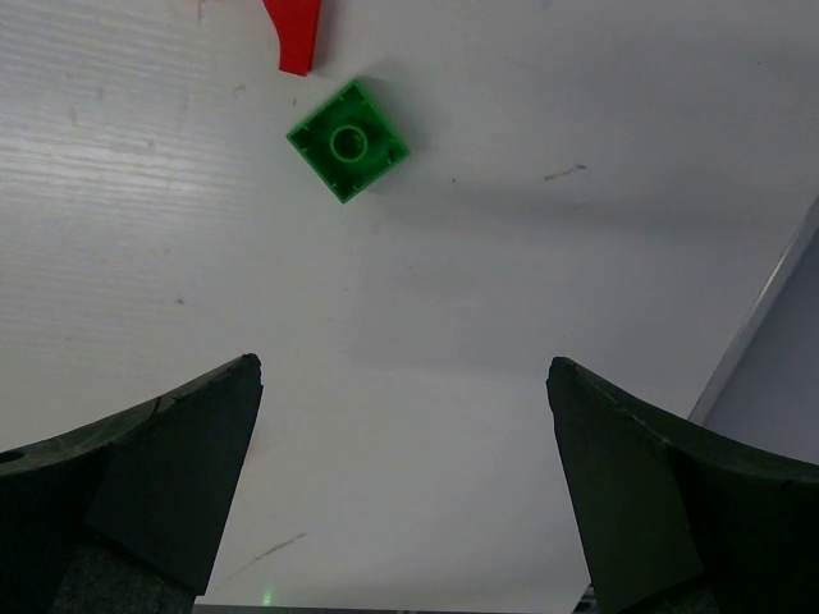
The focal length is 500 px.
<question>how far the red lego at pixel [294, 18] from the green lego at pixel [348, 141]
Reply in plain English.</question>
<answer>4.2 cm or so.</answer>
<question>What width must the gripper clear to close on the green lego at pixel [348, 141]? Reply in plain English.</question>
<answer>Looks like 3.2 cm.</answer>
